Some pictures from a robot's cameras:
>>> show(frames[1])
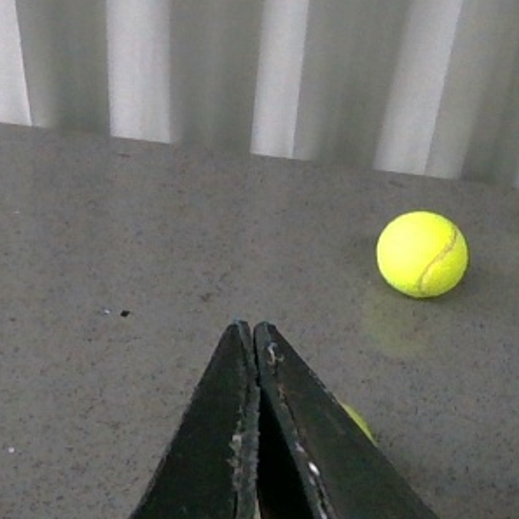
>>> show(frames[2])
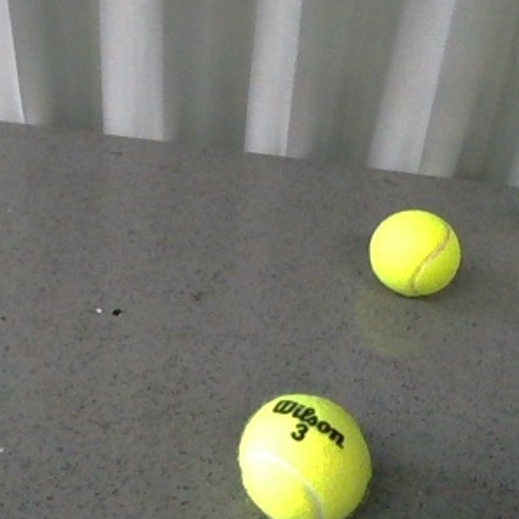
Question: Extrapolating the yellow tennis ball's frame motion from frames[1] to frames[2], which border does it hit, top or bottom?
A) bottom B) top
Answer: A) bottom

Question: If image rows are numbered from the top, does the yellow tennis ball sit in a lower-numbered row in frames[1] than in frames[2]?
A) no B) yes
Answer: B) yes

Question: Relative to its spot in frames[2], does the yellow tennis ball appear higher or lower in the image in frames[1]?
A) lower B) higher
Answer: B) higher

